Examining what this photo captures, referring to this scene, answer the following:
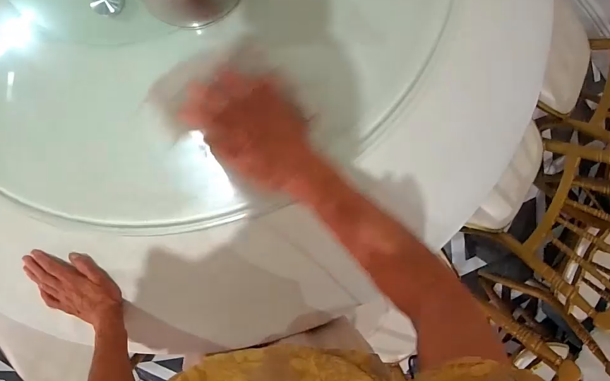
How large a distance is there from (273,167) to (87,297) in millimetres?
350

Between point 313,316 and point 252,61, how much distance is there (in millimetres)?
401

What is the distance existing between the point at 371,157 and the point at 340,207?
0.169 meters

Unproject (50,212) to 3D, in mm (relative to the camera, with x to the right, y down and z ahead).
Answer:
(-380, 43, 495)

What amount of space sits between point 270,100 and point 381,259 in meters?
0.225

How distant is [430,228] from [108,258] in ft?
1.673

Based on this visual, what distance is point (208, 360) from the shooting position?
0.395 m

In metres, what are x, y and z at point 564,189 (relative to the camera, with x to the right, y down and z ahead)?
(0.756, 0.020, 0.932)

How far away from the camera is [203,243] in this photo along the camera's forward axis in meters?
0.549

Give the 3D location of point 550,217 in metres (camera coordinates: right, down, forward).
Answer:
(0.700, 0.093, 0.932)

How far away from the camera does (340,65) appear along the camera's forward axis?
530mm

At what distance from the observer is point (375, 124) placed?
1.816ft

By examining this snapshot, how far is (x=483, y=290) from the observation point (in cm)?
152.1

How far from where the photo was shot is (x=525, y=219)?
58.04 inches

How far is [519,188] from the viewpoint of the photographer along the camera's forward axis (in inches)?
38.49

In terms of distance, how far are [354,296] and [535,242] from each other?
26.74 inches

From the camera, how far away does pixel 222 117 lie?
45.8 cm

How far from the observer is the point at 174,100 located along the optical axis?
46.0 cm
